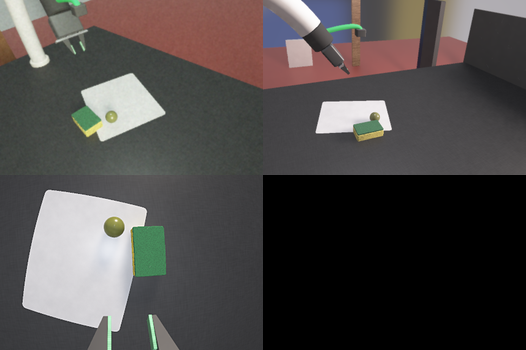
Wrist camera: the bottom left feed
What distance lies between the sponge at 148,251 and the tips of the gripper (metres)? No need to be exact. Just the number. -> 0.20
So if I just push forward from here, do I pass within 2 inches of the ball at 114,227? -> Yep
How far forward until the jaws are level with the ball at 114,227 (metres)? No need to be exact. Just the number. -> 0.20
